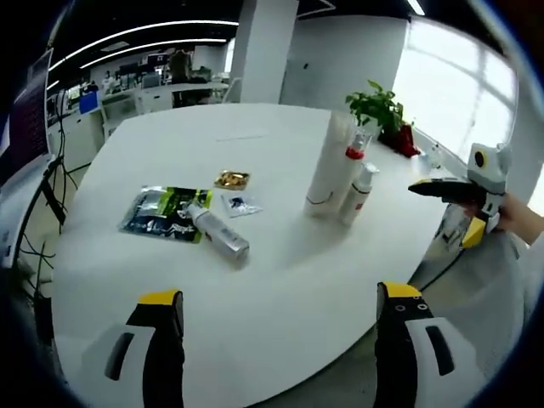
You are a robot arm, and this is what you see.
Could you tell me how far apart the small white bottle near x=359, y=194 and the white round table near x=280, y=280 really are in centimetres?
The distance is about 17.6 centimetres.
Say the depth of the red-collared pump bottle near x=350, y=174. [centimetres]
28.3 centimetres or so.
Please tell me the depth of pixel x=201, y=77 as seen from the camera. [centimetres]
Roughly 220.8 centimetres from the viewpoint.
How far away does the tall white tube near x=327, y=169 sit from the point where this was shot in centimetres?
Around 25.7 centimetres.
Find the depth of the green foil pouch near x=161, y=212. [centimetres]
Somewhere near 26.4 centimetres.
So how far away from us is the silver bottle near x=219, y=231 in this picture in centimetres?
Its depth is about 22.9 centimetres.
